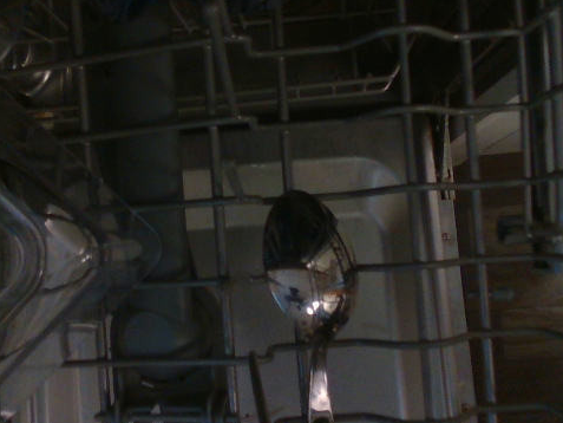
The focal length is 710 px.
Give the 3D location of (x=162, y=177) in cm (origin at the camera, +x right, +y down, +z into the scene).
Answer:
(-4.8, -1.4, 28.7)

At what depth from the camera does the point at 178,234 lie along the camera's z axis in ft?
0.957

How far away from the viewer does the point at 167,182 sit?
28.9cm

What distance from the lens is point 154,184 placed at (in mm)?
286

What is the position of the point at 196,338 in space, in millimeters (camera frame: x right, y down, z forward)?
(-35, 53, 298)

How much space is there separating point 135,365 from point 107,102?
4.21 inches

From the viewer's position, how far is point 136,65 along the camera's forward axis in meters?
0.278

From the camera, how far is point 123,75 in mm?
279

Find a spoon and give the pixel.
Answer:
[311,277]

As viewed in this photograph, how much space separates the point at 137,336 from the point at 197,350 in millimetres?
26

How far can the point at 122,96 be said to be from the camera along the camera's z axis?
281 millimetres

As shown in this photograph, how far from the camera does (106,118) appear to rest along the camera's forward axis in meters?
0.285

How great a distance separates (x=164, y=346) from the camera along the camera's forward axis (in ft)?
0.955
